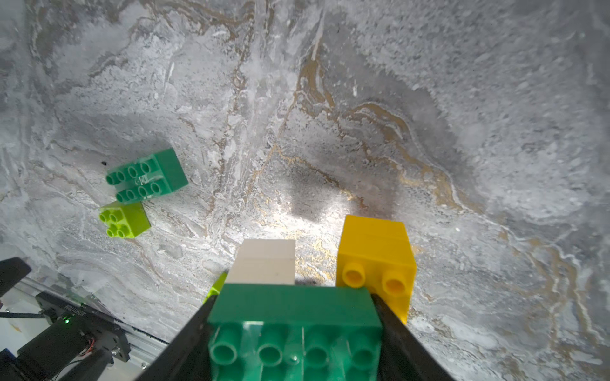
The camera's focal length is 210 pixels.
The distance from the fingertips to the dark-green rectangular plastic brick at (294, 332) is 23 millimeters.
